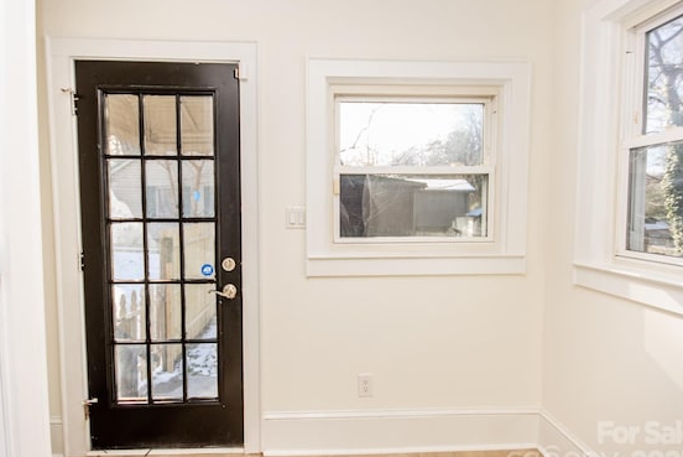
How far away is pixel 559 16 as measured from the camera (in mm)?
1895

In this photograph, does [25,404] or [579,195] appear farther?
[579,195]

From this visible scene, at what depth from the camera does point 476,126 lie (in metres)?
2.06

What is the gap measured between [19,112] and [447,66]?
5.86 feet

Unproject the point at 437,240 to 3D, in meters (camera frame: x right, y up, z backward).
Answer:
(0.53, -0.07, -2.03)

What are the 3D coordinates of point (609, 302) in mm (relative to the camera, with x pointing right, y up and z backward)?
(1146, -319, -1603)

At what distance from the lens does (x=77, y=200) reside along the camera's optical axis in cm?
183

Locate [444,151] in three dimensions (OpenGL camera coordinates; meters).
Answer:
(0.57, 0.42, -2.04)

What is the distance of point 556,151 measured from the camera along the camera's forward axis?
1.92m

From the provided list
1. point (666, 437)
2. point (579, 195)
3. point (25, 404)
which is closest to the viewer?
point (25, 404)

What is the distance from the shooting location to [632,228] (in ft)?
5.37

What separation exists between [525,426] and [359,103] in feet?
6.53

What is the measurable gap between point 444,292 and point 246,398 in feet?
3.94

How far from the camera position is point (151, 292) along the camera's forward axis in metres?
1.90

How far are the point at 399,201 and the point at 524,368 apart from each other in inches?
45.3

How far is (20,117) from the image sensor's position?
918 mm

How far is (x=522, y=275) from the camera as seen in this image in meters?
2.02

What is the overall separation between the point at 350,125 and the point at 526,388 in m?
1.74

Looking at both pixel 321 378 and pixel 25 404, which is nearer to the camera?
pixel 25 404

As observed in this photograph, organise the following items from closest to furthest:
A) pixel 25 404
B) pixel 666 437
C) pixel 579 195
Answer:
pixel 25 404 < pixel 666 437 < pixel 579 195

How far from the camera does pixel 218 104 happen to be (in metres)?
1.85

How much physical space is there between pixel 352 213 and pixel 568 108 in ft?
3.89

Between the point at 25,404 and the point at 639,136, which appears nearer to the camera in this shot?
the point at 25,404
